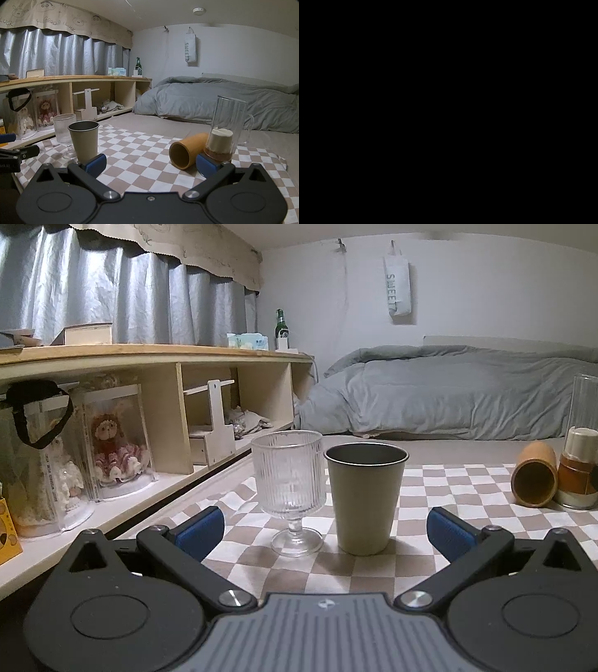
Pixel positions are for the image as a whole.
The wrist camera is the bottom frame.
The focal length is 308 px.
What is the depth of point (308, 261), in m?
1.46
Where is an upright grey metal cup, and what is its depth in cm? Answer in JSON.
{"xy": [366, 500], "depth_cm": 28.2}
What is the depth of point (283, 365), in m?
1.25
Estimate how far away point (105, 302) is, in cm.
66.8
